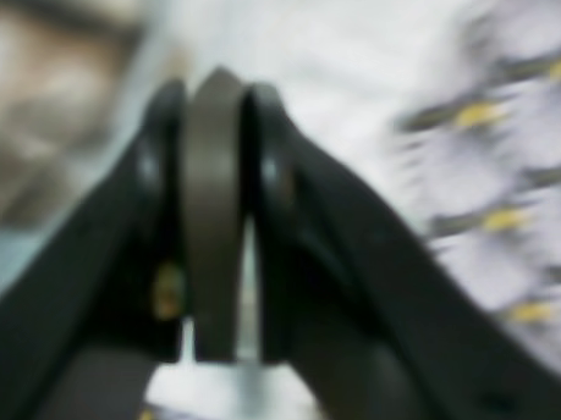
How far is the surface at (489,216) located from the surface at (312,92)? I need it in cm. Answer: 5.7 centimeters.
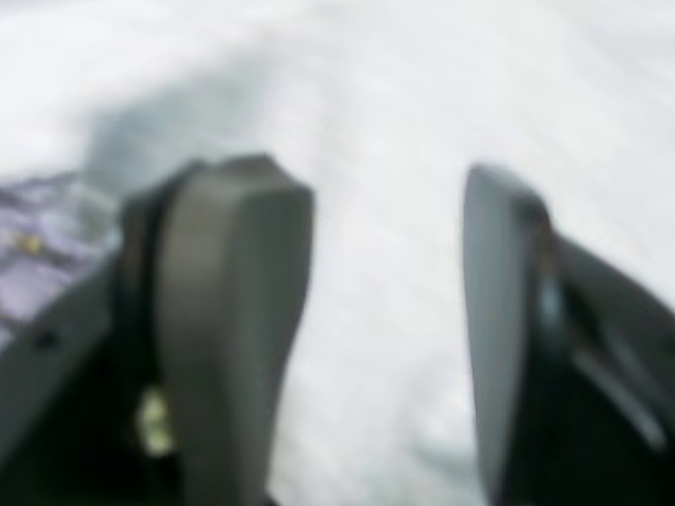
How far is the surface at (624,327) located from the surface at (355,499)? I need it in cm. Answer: 13.8 centimeters.
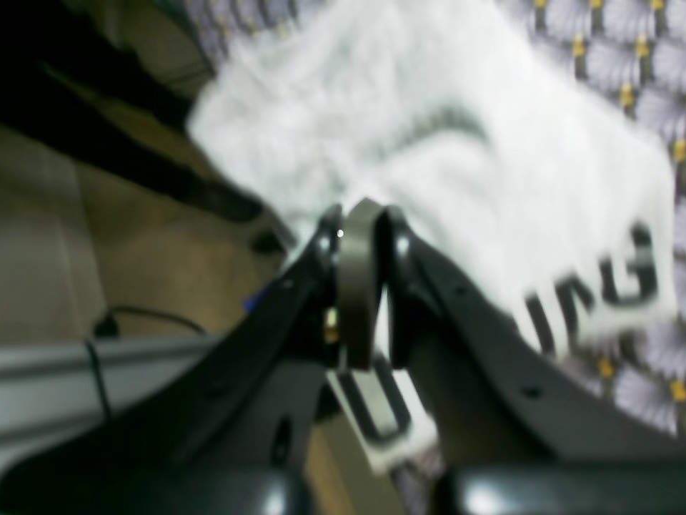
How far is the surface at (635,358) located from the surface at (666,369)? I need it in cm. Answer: 1.2 centimeters.
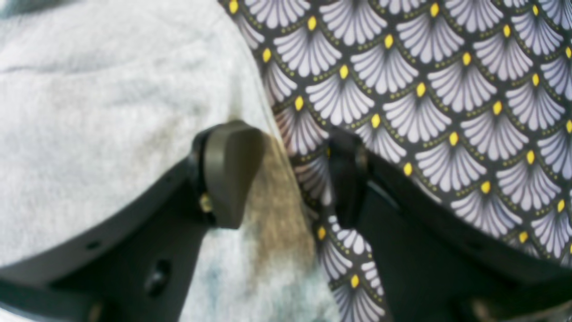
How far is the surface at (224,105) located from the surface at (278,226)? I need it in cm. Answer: 6.4 centimeters.
